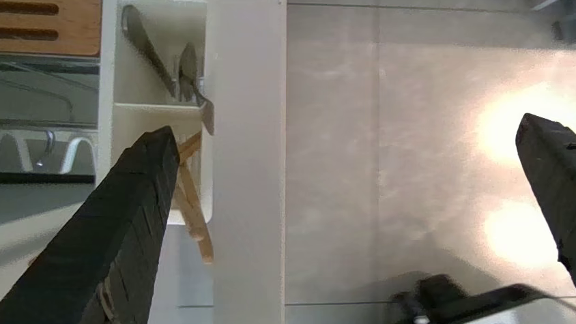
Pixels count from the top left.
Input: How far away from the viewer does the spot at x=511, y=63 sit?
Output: Around 33.7 in.
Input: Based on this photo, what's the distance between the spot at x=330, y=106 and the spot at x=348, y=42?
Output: Best guess: 5.0 in.
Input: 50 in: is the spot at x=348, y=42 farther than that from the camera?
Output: no
